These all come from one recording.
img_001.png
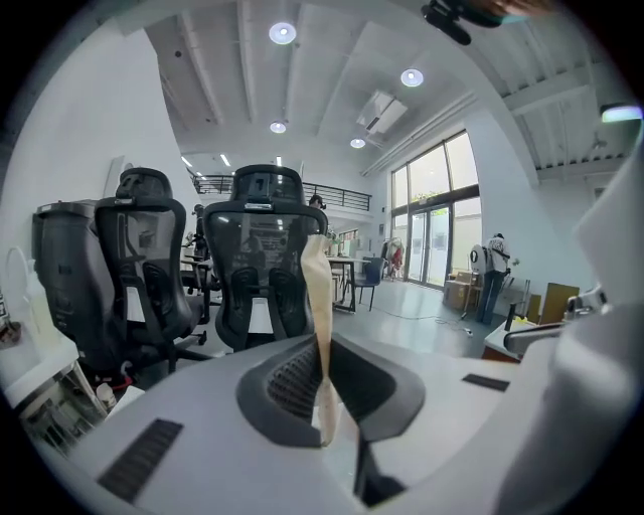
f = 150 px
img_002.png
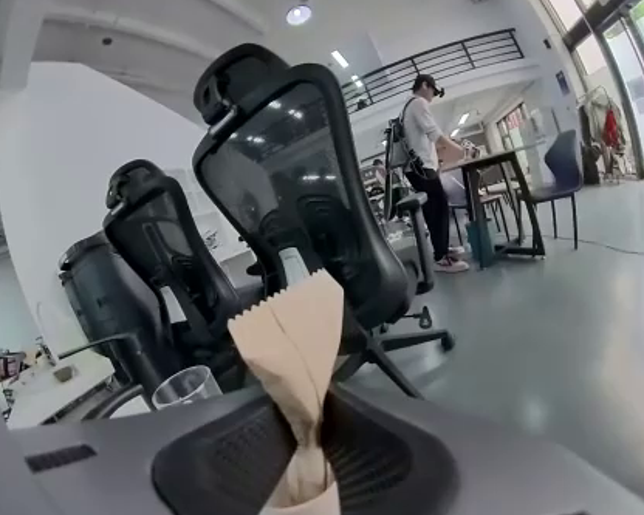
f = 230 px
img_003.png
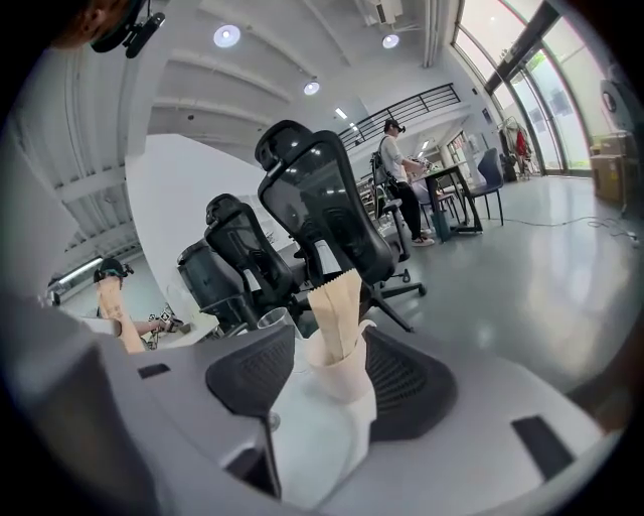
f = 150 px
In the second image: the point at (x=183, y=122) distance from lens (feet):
9.8
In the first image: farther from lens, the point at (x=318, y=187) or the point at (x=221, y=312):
point at (x=318, y=187)
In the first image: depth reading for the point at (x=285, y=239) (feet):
1.9
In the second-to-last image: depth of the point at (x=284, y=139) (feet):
1.7
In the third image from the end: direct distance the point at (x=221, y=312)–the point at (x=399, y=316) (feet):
7.2
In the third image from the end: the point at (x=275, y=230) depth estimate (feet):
1.8
